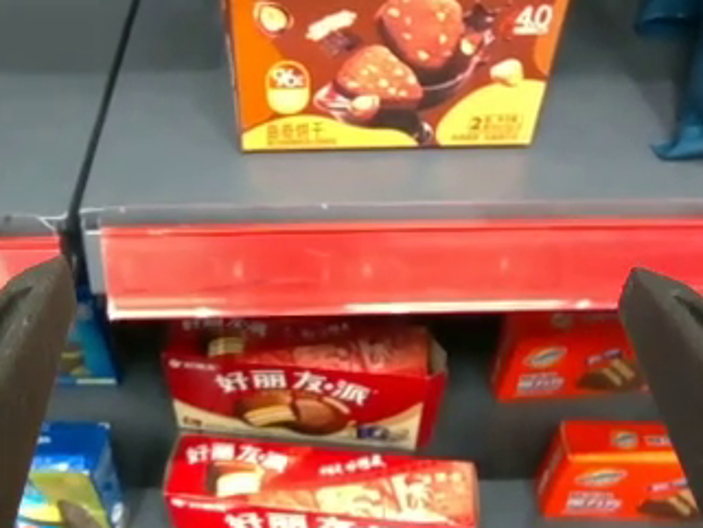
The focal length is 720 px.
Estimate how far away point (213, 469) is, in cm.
55.5
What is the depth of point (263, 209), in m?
0.305
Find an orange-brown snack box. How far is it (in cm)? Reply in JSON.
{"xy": [404, 23], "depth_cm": 28.7}
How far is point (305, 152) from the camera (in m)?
0.332
